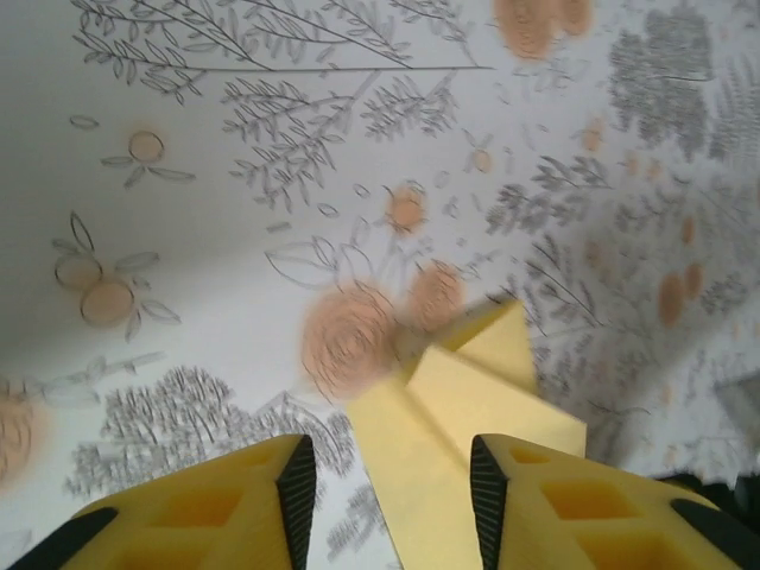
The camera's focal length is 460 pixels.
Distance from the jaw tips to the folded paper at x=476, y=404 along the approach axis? Around 7.9 centimetres to go.
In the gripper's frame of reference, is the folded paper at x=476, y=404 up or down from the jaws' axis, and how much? It's 5.4 centimetres down in the gripper's frame.
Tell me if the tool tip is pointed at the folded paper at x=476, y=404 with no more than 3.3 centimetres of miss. No.
